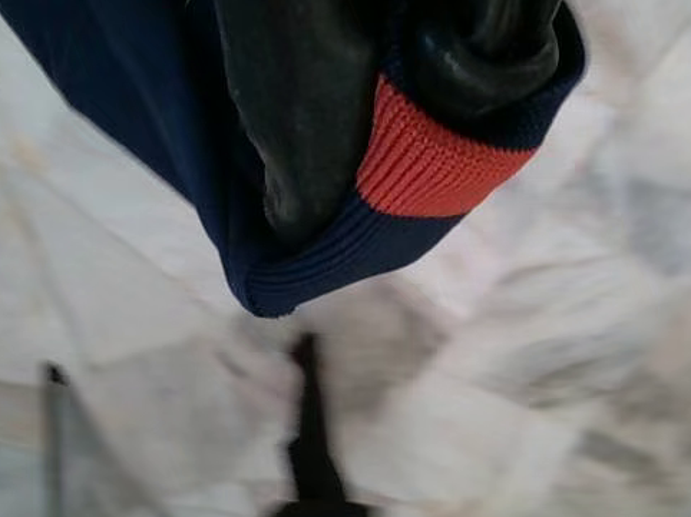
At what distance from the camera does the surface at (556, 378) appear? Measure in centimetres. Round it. The depth is 98 cm.
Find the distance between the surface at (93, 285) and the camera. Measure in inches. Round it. 33 in or so.
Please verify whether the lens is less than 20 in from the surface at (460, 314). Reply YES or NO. NO
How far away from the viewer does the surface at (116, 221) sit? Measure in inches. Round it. 31 in.
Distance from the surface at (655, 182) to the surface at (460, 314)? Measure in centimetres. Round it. The distance is about 34 cm.
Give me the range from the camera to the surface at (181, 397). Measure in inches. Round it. Close to 37 in.
